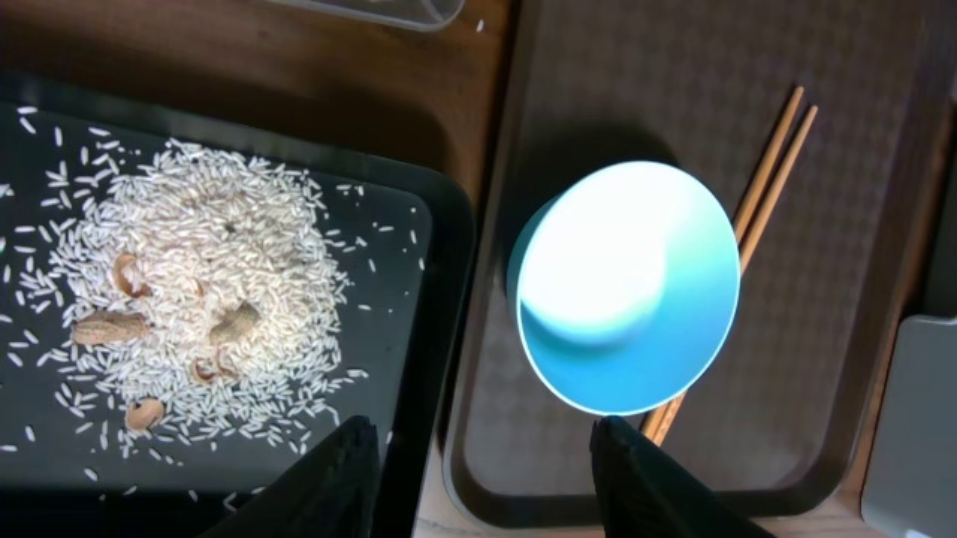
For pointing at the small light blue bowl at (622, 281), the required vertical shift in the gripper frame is down.
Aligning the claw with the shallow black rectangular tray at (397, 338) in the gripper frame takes 42 mm to the left and 64 mm down.
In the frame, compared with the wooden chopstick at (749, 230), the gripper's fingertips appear lower.
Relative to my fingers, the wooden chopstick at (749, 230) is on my right.
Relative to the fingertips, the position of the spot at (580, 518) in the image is lower.
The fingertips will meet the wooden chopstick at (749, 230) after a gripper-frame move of 164 mm to the right, 37 mm down and 206 mm forward.
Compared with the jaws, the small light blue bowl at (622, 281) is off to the right.
